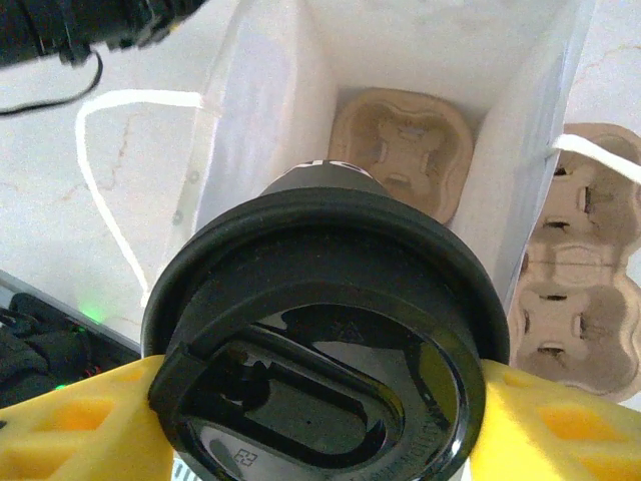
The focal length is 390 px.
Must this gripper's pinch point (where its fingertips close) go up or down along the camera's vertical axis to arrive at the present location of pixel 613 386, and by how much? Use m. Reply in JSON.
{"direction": "down", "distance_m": 0.079}

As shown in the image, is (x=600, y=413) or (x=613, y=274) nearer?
(x=600, y=413)

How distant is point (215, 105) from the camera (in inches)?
5.74

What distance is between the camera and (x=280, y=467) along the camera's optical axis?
0.277ft

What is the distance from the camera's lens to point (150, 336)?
0.299ft

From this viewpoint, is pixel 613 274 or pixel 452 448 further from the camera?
pixel 613 274

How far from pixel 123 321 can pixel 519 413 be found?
467 millimetres

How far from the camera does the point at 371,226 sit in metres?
0.078

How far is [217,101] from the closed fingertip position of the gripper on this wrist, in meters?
0.107

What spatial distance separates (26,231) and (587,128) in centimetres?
59.2

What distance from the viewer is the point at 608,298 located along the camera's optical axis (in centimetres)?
31.1

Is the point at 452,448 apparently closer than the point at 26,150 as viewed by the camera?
Yes

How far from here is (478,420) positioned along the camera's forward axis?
0.079 meters

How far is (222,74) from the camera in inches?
5.68

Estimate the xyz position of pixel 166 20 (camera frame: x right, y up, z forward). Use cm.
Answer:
(-9.6, 13.9, 24.7)

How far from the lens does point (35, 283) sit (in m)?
0.472

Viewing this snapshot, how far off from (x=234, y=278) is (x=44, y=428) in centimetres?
4.0

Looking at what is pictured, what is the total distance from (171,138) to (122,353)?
249 millimetres

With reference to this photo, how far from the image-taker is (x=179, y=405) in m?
0.075

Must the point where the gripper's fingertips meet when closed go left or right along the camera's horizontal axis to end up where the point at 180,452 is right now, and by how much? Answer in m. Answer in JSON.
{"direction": "left", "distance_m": 0.030}

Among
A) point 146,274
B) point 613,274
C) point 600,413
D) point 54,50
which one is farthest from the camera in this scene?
point 146,274

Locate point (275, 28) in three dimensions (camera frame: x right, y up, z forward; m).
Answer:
(-0.019, 0.095, 0.175)

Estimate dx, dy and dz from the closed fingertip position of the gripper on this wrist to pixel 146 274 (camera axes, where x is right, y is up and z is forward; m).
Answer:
(-0.197, -0.004, 0.352)

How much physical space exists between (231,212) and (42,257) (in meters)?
0.501

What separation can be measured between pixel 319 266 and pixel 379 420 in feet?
0.116

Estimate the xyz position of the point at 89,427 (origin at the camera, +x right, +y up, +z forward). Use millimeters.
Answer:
(-40, -33, 69)

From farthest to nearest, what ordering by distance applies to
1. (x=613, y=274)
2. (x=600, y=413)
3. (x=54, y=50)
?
(x=613, y=274) → (x=54, y=50) → (x=600, y=413)
